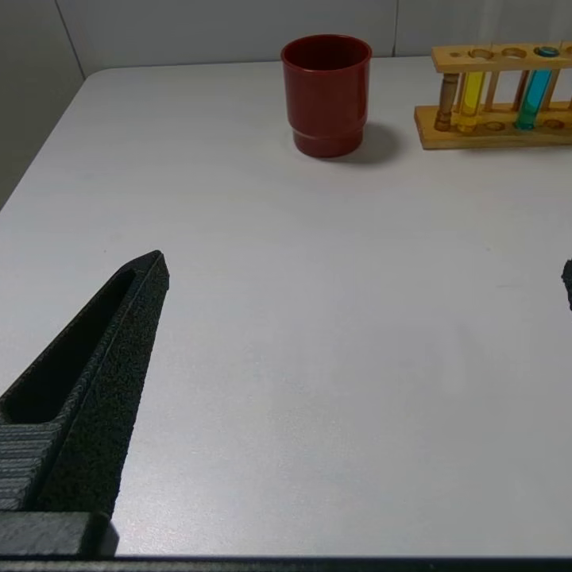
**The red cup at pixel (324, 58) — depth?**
49.5 cm.

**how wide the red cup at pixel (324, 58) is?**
7.3 cm.

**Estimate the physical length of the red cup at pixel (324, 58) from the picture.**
11.5 cm.

